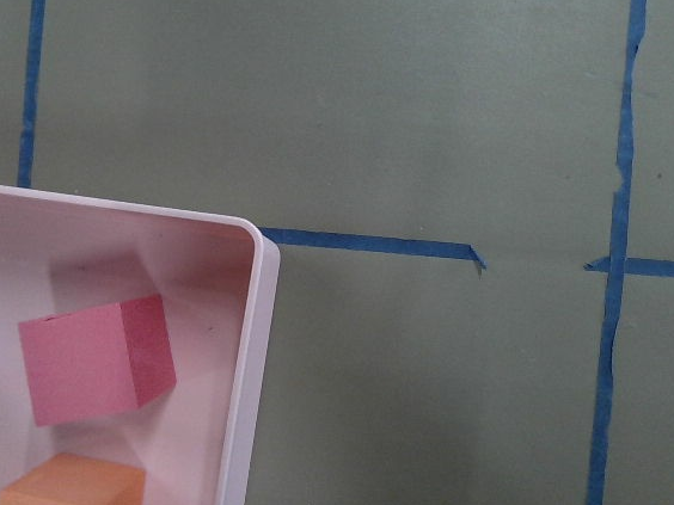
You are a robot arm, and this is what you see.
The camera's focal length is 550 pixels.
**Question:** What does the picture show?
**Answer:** A pale pink bin holding a red-pink block and an orange block sits on a grey-green surface marked with strips of blue tape.

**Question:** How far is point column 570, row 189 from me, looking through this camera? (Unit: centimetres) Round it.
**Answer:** 35

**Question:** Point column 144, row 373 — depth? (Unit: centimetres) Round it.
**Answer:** 33

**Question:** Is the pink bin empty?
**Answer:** No, there are blocks inside the pink bin.

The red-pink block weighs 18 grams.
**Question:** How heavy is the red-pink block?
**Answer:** The red-pink block weighs 18 grams.

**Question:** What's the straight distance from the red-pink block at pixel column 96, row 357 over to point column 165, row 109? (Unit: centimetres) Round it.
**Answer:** 17

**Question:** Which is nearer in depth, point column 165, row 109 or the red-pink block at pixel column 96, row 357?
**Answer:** red-pink block at pixel column 96, row 357

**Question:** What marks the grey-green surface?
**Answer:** Strips of blue tape

